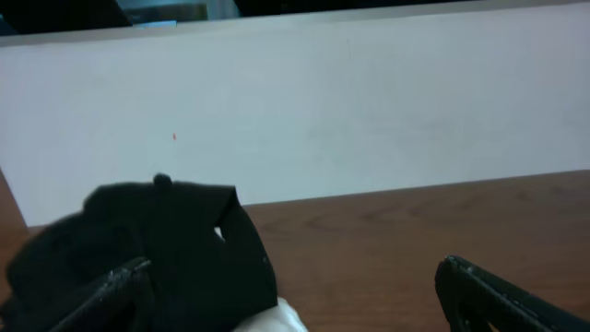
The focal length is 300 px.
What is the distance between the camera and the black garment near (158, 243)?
about 24 cm

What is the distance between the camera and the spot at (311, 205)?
about 64 cm

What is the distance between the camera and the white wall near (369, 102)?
about 61 cm

